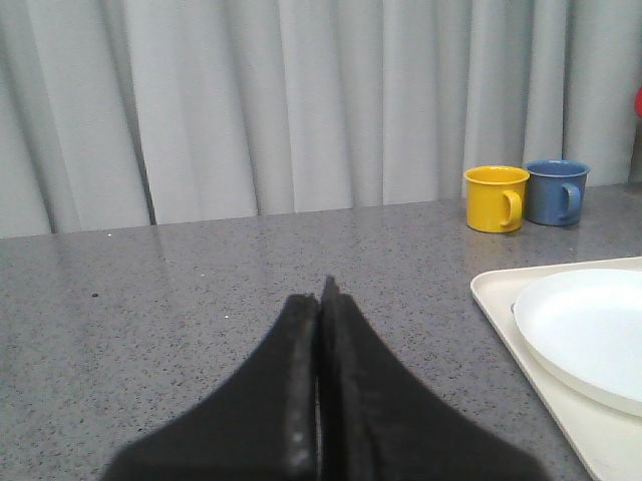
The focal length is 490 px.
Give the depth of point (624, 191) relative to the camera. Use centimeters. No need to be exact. Its depth is about 73 centimeters.
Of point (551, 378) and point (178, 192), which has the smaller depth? Closer: point (551, 378)
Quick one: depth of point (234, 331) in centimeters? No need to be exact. 46 centimeters, roughly.
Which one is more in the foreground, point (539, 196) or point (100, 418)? Looks like point (100, 418).
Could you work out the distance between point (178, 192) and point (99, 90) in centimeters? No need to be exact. It comes to 17 centimeters.
